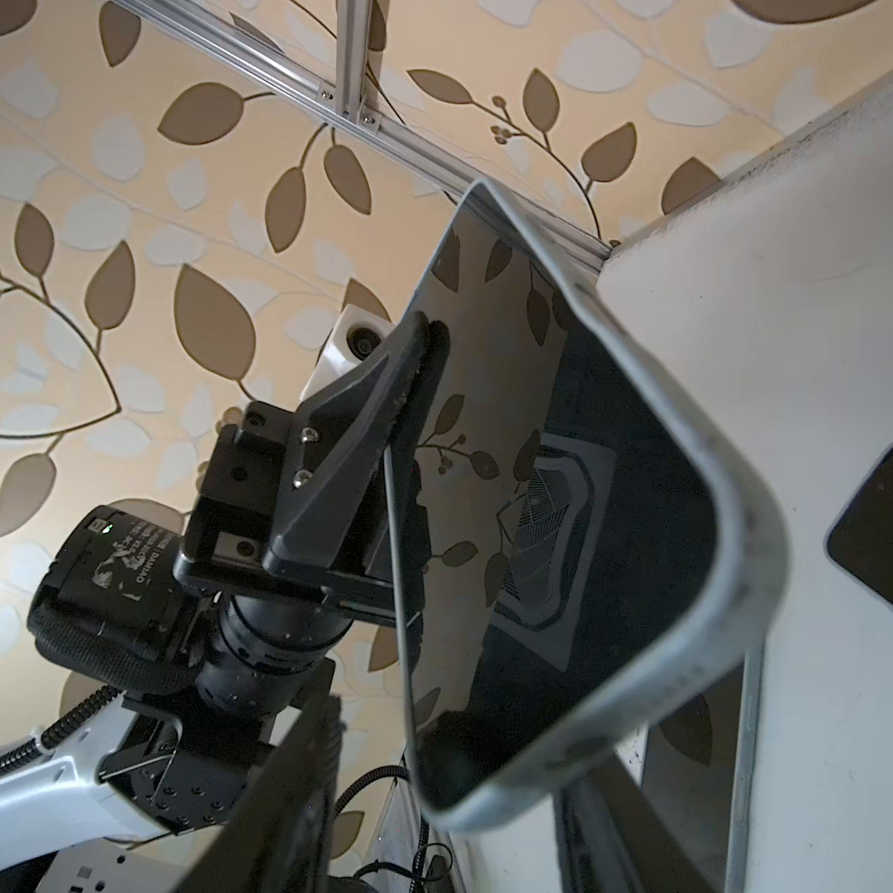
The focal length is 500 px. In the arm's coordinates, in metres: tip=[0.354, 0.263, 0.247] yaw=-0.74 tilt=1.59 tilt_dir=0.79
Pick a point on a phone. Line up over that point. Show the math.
Phone: pixel (590, 534)
Spot straight below the gripper: (436, 720)
Offset right in the image ≈ 0.051 m
Offset up in the image ≈ -0.009 m, ignoring height (the point only appears above the landing spot because of the viewpoint)
Image right, in the arm's axes = (cos(yaw), sin(yaw)) = (cos(-0.74), sin(-0.74)) = (0.738, -0.674)
Image up, in the arm's axes = (-sin(yaw), cos(yaw)) = (0.674, 0.738)
Move = offset right * image right + offset up * image up = 0.051 * (0.738, -0.674) + (-0.009) * (0.674, 0.738) = (0.032, -0.041) m
Goal = tip + move = (0.354, 0.263) + (0.032, -0.041) = (0.386, 0.222) m
Length of the move = sqrt(0.032^2 + (-0.041)^2) = 0.052 m
Already lined up (within 0.02 m)? 0.052 >= 0.02, so no
